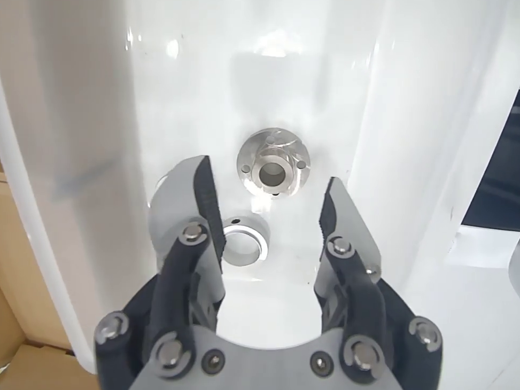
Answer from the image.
width of the metal flanged hub at pixel (273, 168)? [inches] Answer in a sentence.
The width of the metal flanged hub at pixel (273, 168) is 2.2 in.
What is the distance between the camera and the metal flanged hub at pixel (273, 168)? [inches] Answer in a sentence.
The distance from the camera to the metal flanged hub at pixel (273, 168) is 7.3 in.
Give me the depth of the shallow white tray at pixel (415, 59). [inches] Answer in a sentence.
From the viewpoint of this photo, the shallow white tray at pixel (415, 59) is 6.6 in away.
